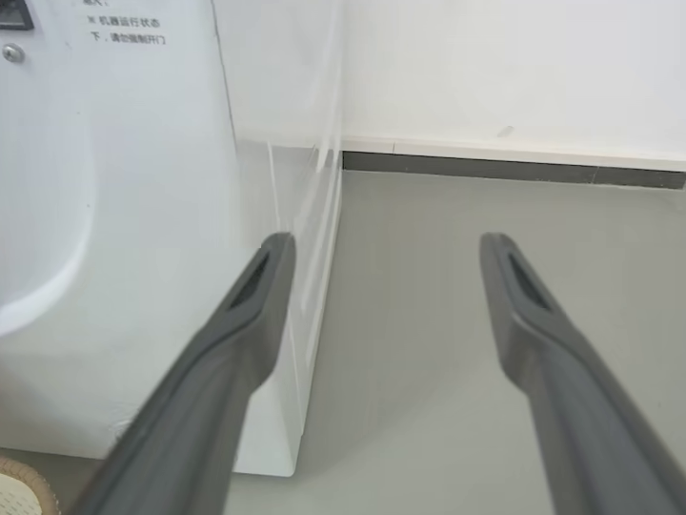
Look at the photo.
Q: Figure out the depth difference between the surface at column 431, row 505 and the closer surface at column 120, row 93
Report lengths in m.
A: 0.300 m.
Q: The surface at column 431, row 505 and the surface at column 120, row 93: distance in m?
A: 0.487 m.
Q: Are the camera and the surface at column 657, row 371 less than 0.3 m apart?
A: No.
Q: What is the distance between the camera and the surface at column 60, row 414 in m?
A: 0.444 m.
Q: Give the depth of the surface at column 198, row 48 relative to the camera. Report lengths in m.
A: 0.190 m.
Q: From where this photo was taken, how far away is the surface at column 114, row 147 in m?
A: 0.229 m.
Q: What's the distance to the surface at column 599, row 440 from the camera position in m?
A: 0.066 m.
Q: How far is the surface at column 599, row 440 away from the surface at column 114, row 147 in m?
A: 0.232 m.
